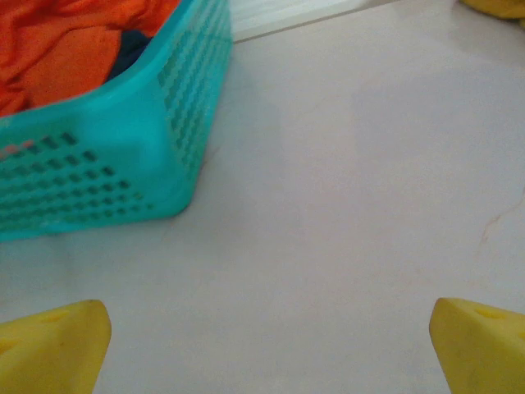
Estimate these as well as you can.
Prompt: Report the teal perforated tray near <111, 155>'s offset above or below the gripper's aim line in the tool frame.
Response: Move 2.4 cm up.

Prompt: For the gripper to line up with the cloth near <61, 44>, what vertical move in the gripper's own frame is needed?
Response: That's 7.1 cm up, gripper frame.

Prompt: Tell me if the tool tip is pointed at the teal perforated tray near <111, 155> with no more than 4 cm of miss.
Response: no

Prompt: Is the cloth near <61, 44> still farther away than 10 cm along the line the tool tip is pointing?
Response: yes

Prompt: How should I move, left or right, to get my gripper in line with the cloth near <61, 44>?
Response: Hmm, left.

